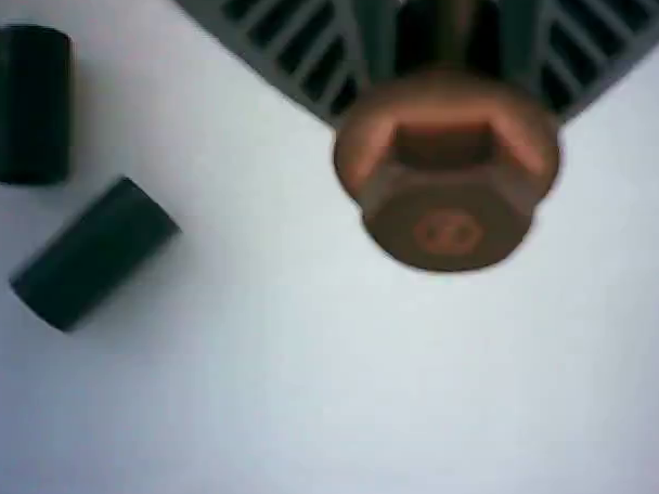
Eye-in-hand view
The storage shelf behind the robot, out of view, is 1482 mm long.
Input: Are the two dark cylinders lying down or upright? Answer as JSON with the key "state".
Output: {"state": "lying down"}
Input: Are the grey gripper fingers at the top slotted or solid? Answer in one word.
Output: Slotted
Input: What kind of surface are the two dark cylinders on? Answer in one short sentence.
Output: They are on a plain white surface.
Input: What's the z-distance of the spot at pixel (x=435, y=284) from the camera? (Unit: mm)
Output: 250 millimeters.
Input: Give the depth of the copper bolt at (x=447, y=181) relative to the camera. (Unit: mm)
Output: 65 millimeters.
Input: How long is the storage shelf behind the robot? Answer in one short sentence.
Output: The storage shelf is 1482 mm long.
